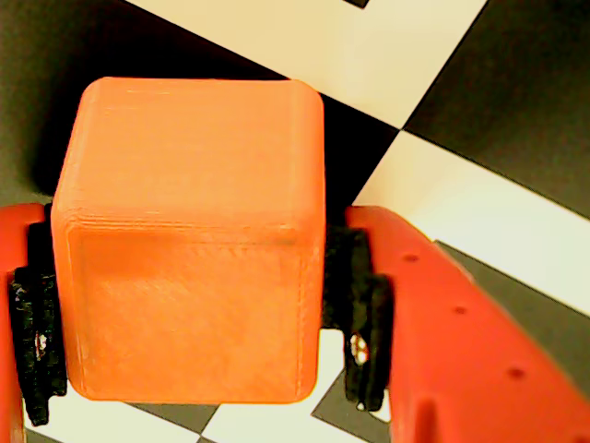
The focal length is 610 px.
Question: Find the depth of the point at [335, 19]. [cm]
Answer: Around 5.0 centimetres.

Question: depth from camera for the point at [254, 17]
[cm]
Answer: The depth is 5.0 centimetres.

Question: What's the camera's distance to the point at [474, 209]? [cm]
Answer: It's roughly 5.8 centimetres from the lens.

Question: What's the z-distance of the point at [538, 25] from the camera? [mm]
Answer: I'd estimate 49 millimetres.

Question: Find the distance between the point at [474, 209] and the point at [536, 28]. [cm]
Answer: About 1.8 centimetres apart.

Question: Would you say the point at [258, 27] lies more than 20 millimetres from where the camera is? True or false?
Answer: True.

